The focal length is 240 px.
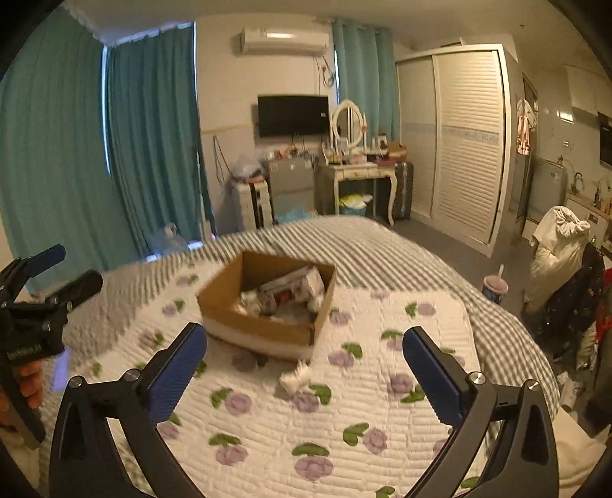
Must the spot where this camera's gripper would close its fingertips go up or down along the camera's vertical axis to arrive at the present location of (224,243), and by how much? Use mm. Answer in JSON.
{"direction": "up", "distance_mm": 79}

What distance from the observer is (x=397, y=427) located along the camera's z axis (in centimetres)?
26.7

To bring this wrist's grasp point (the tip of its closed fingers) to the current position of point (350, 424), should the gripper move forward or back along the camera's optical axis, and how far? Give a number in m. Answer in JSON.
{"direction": "forward", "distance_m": 0.151}

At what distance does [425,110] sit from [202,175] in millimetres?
2478

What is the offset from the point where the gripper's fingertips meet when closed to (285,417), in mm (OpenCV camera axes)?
(-32, 212, 173)

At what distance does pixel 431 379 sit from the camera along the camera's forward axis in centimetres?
7.5

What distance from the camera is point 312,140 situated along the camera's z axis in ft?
7.31

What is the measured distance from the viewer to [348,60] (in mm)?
1884

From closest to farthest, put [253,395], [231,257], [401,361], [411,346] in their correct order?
[411,346], [253,395], [401,361], [231,257]

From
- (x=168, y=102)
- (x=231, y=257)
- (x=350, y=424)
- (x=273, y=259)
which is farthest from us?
(x=168, y=102)

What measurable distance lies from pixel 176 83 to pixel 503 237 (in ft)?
11.46

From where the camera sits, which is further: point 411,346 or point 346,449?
point 346,449

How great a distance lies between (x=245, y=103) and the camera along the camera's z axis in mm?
1848

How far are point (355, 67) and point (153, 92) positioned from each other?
2.11 metres

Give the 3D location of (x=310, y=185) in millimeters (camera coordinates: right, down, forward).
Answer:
(46, -654, 2096)

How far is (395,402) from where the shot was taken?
0.31 metres

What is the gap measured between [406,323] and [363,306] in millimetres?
109

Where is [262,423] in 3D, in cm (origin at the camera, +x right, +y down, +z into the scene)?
(-6.5, 25.4, 29.0)

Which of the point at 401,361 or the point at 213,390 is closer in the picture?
the point at 213,390

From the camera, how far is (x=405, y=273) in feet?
1.93

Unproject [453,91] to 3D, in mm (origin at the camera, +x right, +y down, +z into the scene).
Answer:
(1460, -1620, 1540)

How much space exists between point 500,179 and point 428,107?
3.705 ft

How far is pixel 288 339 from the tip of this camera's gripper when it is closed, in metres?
0.25

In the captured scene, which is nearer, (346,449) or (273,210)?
(346,449)

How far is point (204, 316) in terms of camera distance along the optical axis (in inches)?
15.63

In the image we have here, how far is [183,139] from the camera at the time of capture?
182.4cm

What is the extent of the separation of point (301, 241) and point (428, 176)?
2273 millimetres
